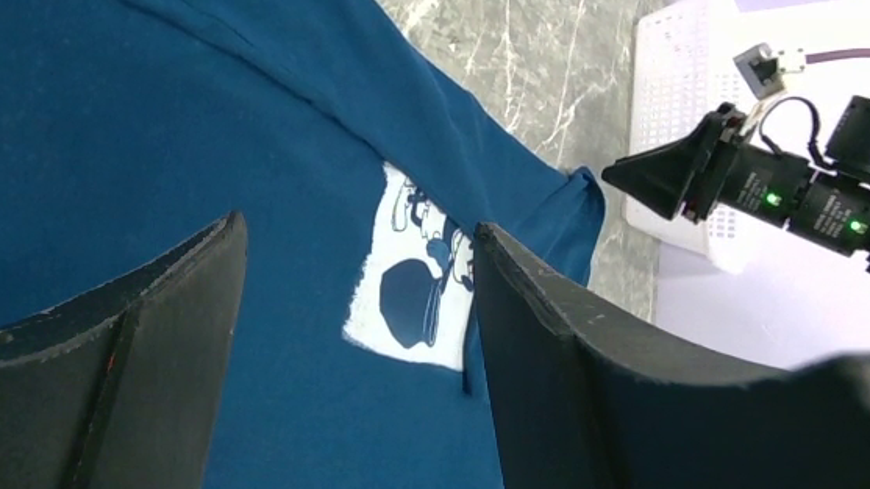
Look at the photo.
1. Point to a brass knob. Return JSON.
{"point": null}
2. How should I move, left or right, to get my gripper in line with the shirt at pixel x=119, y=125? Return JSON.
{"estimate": "left"}
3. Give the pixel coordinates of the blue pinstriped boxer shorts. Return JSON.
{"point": null}
